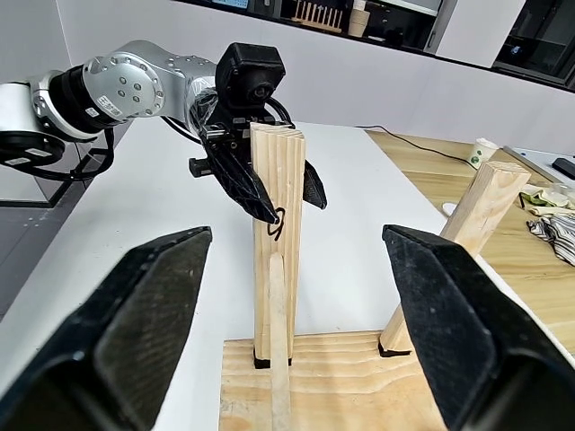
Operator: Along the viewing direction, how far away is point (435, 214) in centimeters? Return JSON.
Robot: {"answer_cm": 56}
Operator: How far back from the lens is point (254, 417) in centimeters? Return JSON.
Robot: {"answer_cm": 25}
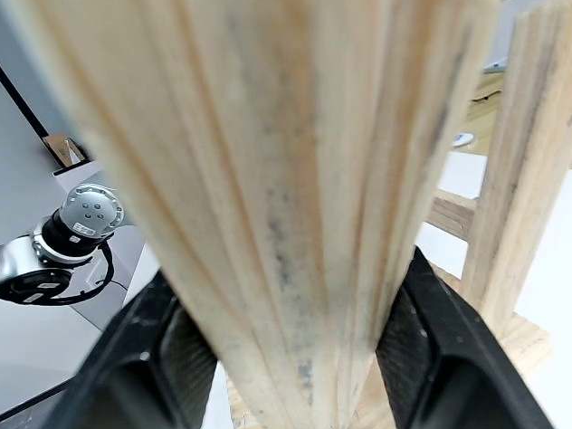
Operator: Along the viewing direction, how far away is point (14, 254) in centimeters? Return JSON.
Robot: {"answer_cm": 30}
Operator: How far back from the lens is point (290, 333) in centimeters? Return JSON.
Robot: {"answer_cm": 6}
